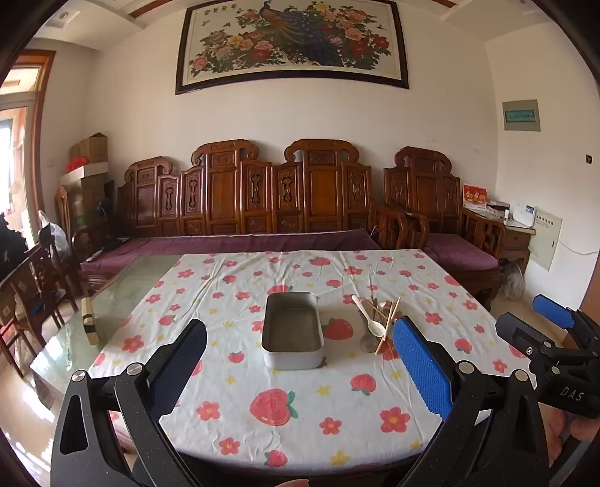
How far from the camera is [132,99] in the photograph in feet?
4.18

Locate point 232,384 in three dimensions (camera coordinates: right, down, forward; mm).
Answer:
(-128, 249, 378)

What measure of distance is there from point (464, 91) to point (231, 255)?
2.28m

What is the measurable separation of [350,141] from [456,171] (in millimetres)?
950

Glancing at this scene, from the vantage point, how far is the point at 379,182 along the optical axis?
1585mm

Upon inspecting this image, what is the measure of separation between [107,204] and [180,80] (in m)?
1.14

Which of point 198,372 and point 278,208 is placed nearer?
point 198,372

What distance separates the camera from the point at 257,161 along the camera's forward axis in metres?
1.51

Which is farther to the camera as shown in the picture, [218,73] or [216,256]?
[218,73]

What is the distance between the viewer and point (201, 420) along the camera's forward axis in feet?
0.96

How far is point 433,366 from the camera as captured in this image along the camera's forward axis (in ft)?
0.23

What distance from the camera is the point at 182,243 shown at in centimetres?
142.9

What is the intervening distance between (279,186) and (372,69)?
3.875 feet

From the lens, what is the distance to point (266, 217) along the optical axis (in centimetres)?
157.2

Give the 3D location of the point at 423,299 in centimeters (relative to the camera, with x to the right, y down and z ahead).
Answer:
(37.9, 13.5, 62.5)

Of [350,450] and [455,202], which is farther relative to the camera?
[455,202]

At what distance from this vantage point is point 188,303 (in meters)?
0.62
